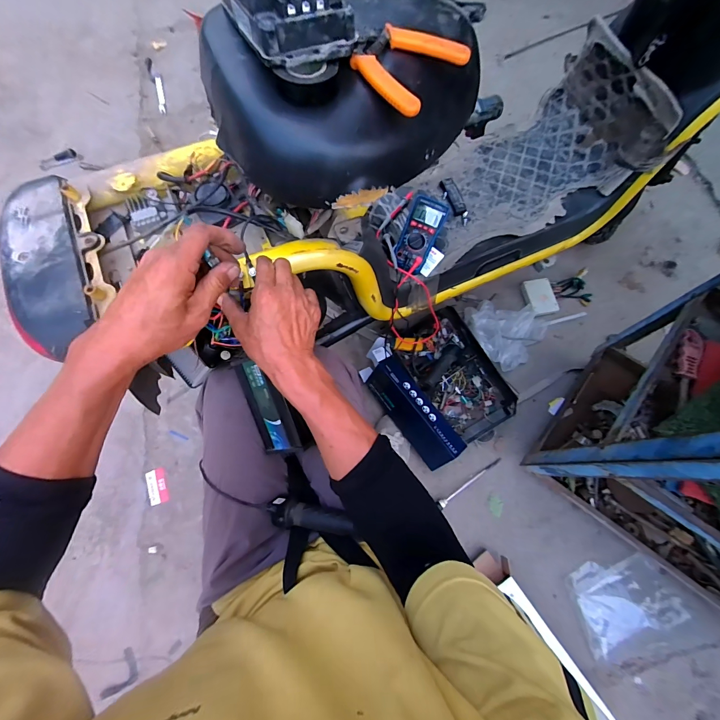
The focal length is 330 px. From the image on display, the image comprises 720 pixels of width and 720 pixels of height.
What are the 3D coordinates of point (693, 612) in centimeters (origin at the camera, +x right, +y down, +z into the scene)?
(78.1, 59.0, 78.2)

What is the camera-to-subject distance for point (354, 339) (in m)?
1.02

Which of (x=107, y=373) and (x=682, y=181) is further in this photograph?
(x=682, y=181)

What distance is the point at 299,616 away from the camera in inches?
13.85

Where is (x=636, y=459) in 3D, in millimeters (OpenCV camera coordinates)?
(365, 131, 441)

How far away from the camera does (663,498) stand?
503 millimetres

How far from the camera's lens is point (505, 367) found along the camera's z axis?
91.3cm

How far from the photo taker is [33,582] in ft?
0.99

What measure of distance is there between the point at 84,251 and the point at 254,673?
20.04 inches

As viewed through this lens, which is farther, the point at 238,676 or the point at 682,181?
the point at 682,181

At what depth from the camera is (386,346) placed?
35.62 inches

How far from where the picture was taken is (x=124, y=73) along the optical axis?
1.31 m

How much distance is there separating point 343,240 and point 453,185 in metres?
0.35

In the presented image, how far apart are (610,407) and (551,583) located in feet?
1.46

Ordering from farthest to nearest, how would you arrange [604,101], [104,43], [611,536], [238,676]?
[104,43]
[611,536]
[604,101]
[238,676]

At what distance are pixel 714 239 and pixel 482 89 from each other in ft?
2.91

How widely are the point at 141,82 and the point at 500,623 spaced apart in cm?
191.0

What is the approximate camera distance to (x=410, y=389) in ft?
2.79

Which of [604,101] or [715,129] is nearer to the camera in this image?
[604,101]

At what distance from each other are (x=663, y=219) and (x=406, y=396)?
985mm

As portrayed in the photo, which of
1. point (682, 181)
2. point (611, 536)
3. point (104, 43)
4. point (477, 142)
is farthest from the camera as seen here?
point (104, 43)

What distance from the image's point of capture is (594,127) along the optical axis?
66.5cm

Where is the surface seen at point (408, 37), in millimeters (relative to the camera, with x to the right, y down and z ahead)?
(49, -322, 333)
